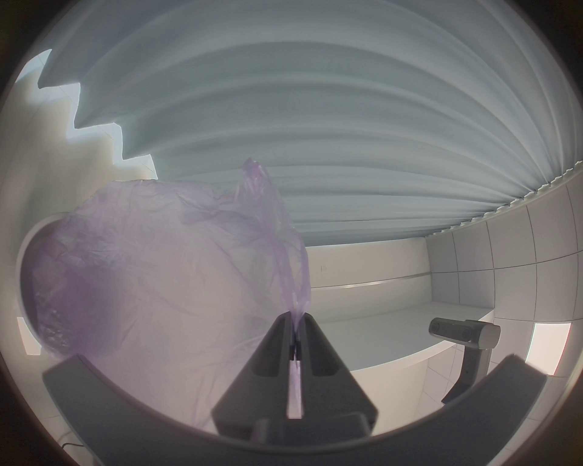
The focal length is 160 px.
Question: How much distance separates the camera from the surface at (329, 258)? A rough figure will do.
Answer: The surface at (329, 258) has a depth from the camera of 196 cm.

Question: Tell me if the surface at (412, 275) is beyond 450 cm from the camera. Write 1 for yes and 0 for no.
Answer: 0

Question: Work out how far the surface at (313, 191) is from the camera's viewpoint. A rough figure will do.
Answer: From the lens, the surface at (313, 191) is about 69 cm away.

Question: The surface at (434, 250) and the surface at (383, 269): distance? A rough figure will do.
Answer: The distance from the surface at (434, 250) to the surface at (383, 269) is 83 cm.

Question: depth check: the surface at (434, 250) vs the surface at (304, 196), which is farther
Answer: In this photo, of the surface at (434, 250) and the surface at (304, 196), the more distant one is the surface at (434, 250).

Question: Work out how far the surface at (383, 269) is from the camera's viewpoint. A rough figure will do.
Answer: The surface at (383, 269) sits 187 cm from the camera.

